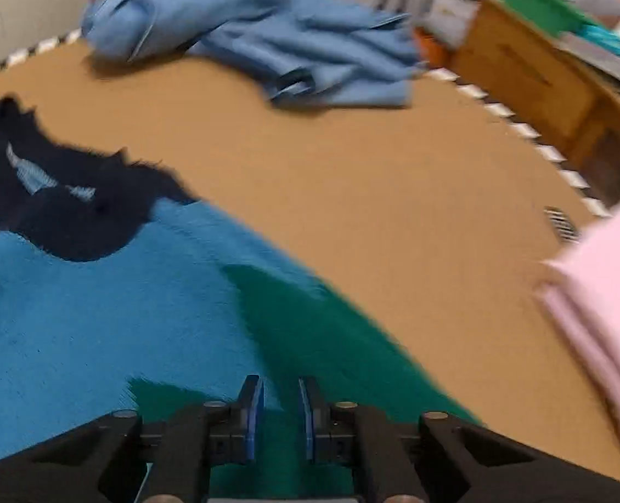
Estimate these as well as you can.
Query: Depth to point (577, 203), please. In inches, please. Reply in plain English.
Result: Point (577, 203) lies at roughly 14.3 inches from the camera.
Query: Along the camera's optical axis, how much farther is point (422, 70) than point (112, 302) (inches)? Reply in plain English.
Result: The offset in depth of point (422, 70) relative to point (112, 302) is 10.7 inches.
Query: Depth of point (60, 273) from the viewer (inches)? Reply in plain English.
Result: Point (60, 273) sits 7.5 inches from the camera.
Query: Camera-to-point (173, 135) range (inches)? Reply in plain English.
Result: The z-distance from the camera to point (173, 135) is 11.7 inches.
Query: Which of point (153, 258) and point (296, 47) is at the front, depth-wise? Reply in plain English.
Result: In this photo, of point (153, 258) and point (296, 47), the one closer to the camera is point (153, 258).
